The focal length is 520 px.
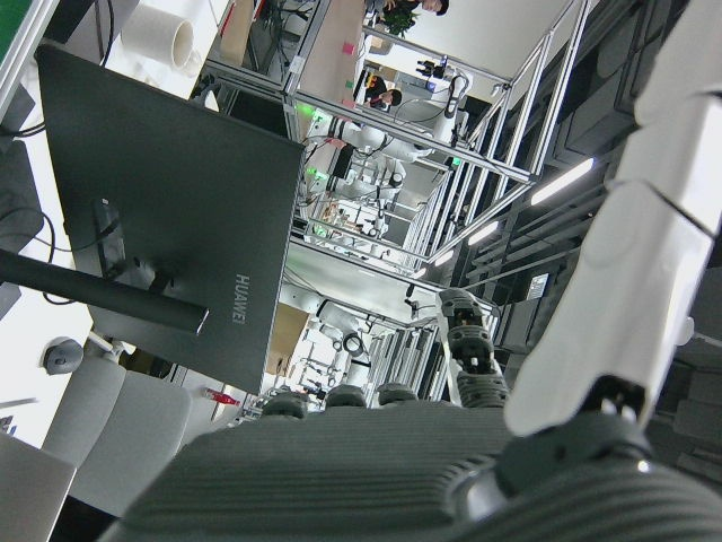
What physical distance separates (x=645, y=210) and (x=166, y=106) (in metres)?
0.572

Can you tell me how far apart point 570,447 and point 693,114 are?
2.10 inches

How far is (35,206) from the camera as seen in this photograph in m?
0.792

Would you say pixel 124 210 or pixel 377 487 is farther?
pixel 124 210

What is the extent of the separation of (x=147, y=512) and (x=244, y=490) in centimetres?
1.5

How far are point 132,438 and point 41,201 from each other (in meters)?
1.173

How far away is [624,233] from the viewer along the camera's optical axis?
3.12 inches

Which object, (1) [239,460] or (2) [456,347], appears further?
(2) [456,347]

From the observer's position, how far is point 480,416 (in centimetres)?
10.7

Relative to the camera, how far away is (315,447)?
0.310 feet

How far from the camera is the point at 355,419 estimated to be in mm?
107

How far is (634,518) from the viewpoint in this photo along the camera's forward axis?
0.063 metres

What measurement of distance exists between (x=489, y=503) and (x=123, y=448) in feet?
6.246

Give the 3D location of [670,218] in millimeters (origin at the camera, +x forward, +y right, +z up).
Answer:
(77, 45, 8)

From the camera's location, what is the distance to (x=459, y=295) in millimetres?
218

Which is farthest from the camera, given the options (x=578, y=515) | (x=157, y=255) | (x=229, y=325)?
(x=229, y=325)

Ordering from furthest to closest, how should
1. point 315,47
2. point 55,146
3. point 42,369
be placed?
point 315,47 > point 42,369 > point 55,146

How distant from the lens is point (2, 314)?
2.583 ft

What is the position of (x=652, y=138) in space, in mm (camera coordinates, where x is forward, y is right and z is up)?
(83, 46, 22)

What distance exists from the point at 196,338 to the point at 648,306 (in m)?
0.831

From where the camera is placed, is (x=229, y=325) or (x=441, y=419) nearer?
(x=441, y=419)

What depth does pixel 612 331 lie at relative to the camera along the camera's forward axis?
75mm

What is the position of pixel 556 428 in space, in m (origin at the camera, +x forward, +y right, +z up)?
(0.075, 0.028, -0.022)
